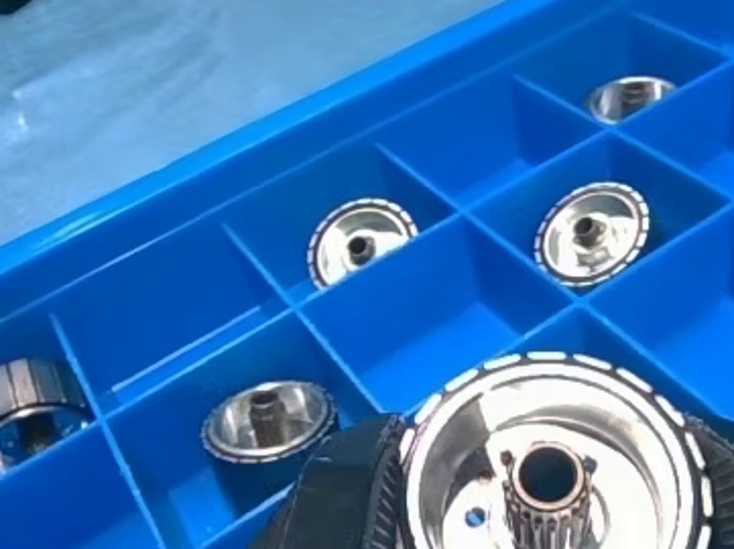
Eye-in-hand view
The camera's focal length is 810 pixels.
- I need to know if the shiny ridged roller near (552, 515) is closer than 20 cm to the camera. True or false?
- True
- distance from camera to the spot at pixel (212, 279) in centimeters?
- Roughly 24.6 cm.
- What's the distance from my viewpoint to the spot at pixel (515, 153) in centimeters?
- Estimated at 28.5 cm.
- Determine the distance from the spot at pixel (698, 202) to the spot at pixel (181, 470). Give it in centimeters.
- They're about 15.9 cm apart.
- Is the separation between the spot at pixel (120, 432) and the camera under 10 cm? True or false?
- False
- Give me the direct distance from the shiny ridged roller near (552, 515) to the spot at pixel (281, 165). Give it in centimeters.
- 17.7 cm
